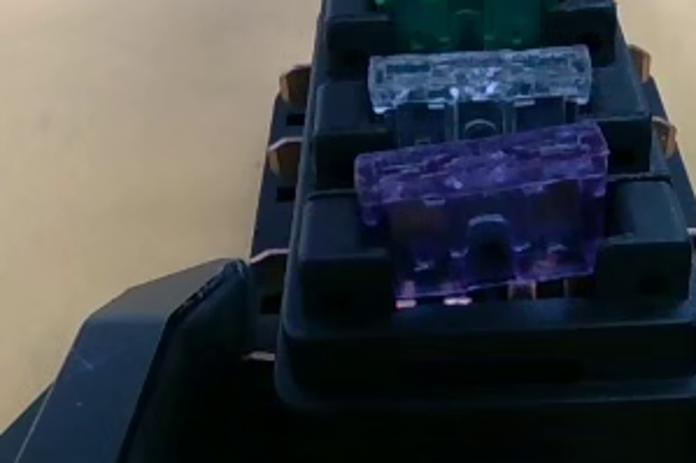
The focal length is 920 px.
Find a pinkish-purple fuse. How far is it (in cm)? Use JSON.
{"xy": [476, 215], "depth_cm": 8.2}
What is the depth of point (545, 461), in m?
0.08
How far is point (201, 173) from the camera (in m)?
0.13
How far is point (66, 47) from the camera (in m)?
0.16
